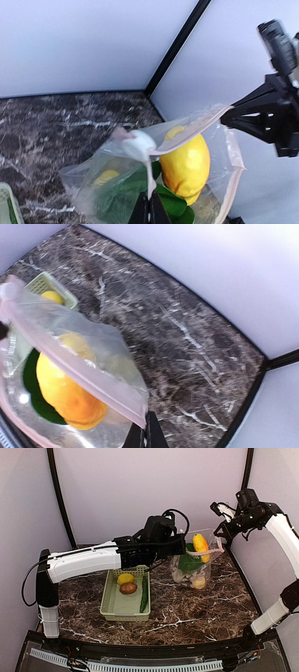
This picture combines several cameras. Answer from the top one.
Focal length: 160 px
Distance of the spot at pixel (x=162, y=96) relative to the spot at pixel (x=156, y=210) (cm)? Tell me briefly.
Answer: Roughly 71.2 centimetres in a straight line.
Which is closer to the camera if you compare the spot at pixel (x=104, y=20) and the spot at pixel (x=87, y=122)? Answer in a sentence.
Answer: The spot at pixel (x=104, y=20) sits closer.
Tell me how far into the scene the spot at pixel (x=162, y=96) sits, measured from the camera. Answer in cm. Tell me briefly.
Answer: 76.5 centimetres from the camera.
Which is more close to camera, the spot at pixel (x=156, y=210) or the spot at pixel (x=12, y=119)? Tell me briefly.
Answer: The spot at pixel (x=156, y=210), it seems.
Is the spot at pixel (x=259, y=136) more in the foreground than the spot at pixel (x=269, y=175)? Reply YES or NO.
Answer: YES.
